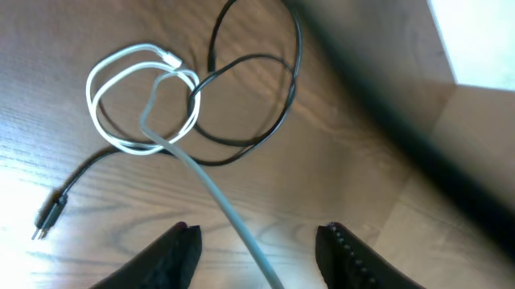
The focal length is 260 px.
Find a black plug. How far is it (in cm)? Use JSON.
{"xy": [56, 201], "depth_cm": 24.4}
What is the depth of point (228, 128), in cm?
33.8
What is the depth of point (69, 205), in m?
0.254
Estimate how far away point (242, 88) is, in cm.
33.0
